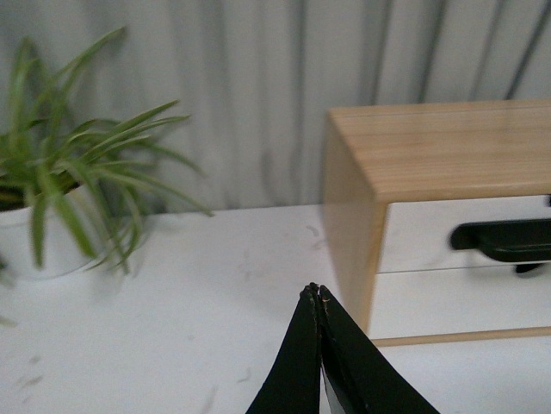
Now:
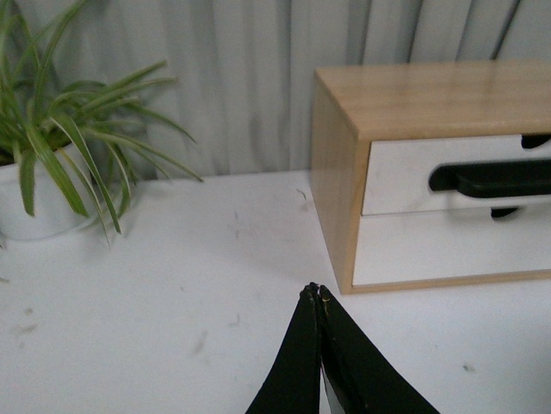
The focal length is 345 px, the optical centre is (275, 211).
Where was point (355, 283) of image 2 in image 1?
[370, 337]
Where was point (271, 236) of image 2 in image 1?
[282, 278]
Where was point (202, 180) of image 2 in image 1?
[212, 215]
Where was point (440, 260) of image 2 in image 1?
[459, 315]
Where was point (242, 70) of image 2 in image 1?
[254, 107]
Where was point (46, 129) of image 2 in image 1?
[59, 171]
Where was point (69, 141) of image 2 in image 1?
[81, 183]
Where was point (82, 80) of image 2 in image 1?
[95, 118]
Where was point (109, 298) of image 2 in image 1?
[117, 347]
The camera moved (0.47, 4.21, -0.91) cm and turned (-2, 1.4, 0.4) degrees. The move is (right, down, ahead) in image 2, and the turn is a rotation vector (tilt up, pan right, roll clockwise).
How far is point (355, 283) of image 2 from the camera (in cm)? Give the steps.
Same point in image 1: (370, 337)
Lens distortion: small
Without the rotation = (370, 337) rotated by (2, -1.4, -0.4) degrees = (361, 322)
Disparity in y = 322 − 283 = 39 px
Pixels from centre = 322 − 211 = 111 px
Depth = (focal length × move down − pixels from centre × move ahead) ÷ disparity = (345 × 4.21 − 111 × (-0.91)) ÷ 39 = (1452.45 − (-101.01)) ÷ 39 = 1553.46 ÷ 39 = 39.8 cm
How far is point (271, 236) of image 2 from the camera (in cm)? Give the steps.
Same point in image 1: (282, 278)
Lens distortion: small
Without the rotation = (282, 278) rotated by (2, -1.4, -0.4) degrees = (274, 266)
Disparity in y = 266 − 236 = 30 px
Pixels from centre = 266 − 211 = 55 px
Depth = (focal length × move down − pixels from centre × move ahead) ÷ disparity = (345 × 4.21 − 55 × (-0.91)) ÷ 30 = (1452.45 − (-50.05)) ÷ 30 = 1502.5 ÷ 30 = 50.1 cm
